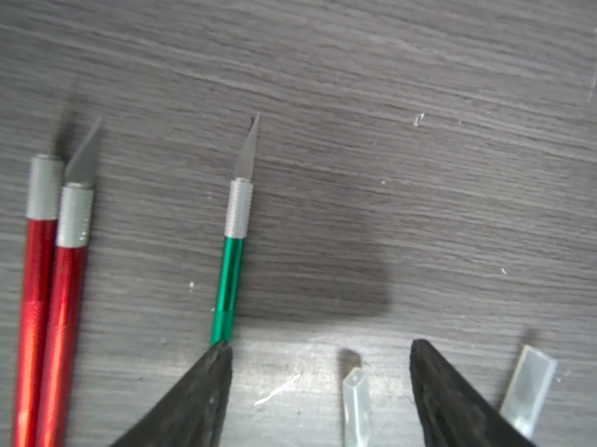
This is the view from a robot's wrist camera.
| point-to-point distance the loose cap near column 356, row 399–the green carving knife near column 228, row 286 (cm) | 6.8 |
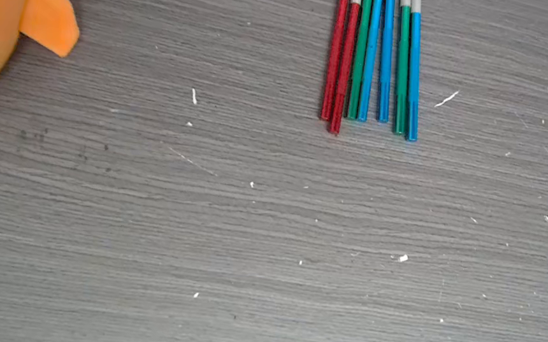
| point-to-point distance the surface at column 325, row 313–the surface at column 125, row 282 (cm) | 12.7 |
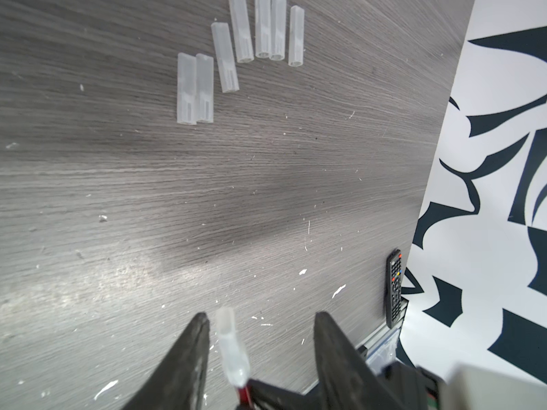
| point-to-point distance the surface at column 426, row 344–the grey wood-grain table near column 66, row 177 (cm) | 79.5 |
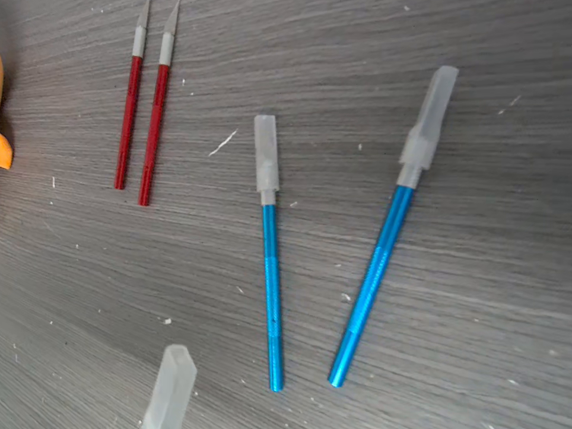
| point-to-point distance the surface at column 108, row 304–the surface at column 94, row 111 (cm) | 15.6 |
